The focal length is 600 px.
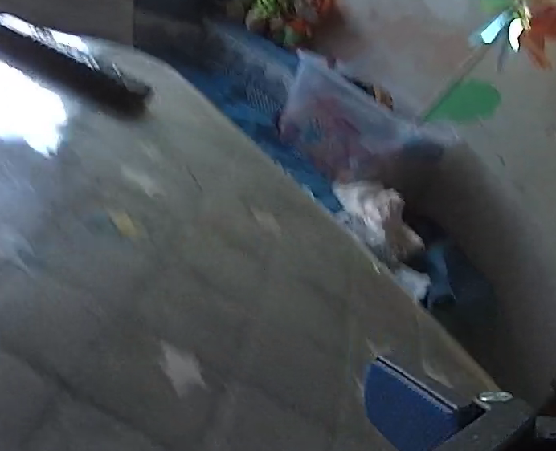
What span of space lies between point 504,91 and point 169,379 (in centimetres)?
142.3

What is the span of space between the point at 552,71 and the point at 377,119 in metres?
0.473

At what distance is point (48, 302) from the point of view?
0.231 metres

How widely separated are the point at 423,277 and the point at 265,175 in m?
0.810

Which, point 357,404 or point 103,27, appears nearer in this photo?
point 357,404

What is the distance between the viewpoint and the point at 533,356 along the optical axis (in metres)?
1.346

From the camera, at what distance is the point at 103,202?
32.2cm

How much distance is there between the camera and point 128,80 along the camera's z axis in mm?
472

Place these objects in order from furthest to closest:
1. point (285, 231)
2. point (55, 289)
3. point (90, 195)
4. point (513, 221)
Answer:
point (513, 221), point (285, 231), point (90, 195), point (55, 289)

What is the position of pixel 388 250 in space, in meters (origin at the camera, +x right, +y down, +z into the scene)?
(0.225, 0.051, 1.200)

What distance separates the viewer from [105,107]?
1.466 feet

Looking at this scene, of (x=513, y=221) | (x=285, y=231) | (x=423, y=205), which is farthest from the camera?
(x=423, y=205)

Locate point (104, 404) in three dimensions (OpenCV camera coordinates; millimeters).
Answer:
(-60, 64, 199)

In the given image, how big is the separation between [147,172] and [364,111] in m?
1.101

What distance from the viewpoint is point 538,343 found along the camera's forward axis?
1342 mm

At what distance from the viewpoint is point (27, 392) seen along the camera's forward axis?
0.186 metres

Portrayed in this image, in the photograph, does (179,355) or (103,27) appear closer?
(179,355)

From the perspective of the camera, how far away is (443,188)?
1565mm

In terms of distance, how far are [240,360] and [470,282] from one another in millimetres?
1204

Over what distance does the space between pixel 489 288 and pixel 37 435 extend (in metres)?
1.387

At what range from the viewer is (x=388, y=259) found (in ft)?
3.919

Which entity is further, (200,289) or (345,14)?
(345,14)

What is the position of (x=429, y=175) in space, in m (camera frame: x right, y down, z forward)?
(0.388, -0.125, 1.489)
